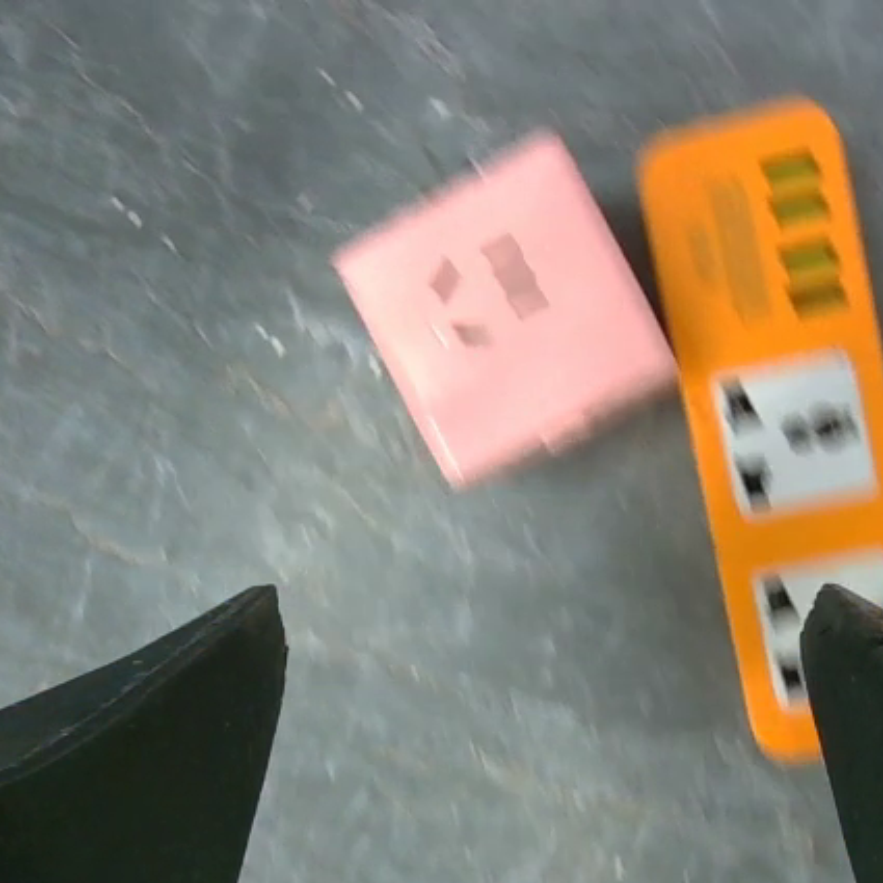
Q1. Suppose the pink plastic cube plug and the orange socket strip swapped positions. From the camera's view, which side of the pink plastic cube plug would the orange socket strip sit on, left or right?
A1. left

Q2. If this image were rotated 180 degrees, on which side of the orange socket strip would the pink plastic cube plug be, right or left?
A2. right

